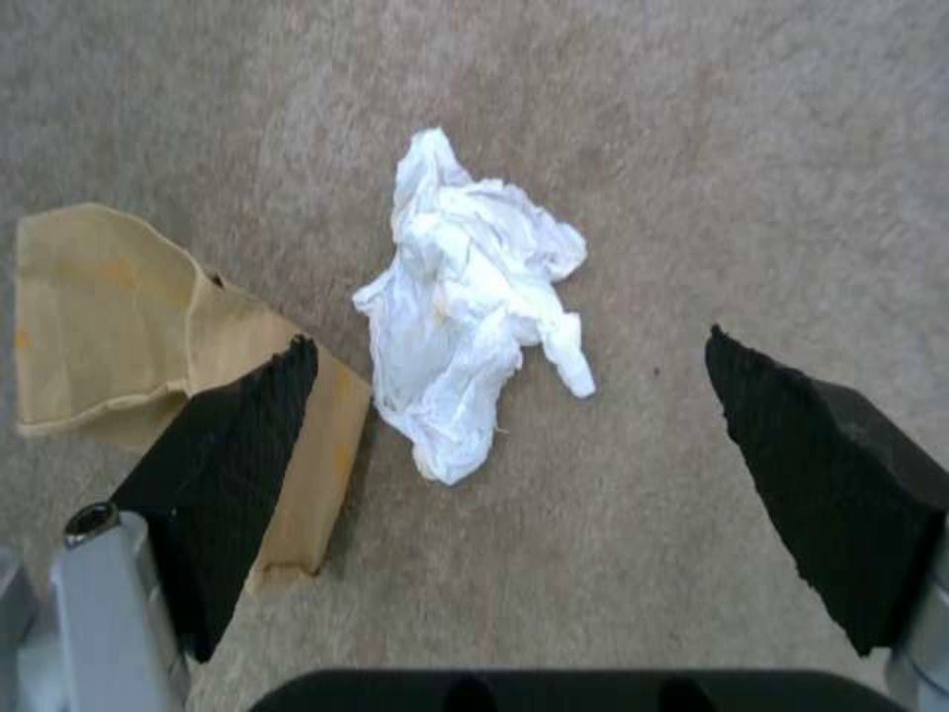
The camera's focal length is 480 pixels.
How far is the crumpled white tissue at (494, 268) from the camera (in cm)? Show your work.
Actual span ≈ 10.0 cm
Opposite edges: (370, 351), (566, 222)
Apparent span = sqrt((566 - 370)^2 + (351 - 222)^2) = 235 px
Distance = focal length * actual span / apparent span = 480 * 10.0 / 235 = 20.4 cm
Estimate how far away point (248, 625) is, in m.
0.24
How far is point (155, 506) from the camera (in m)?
0.07
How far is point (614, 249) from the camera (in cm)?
19.8
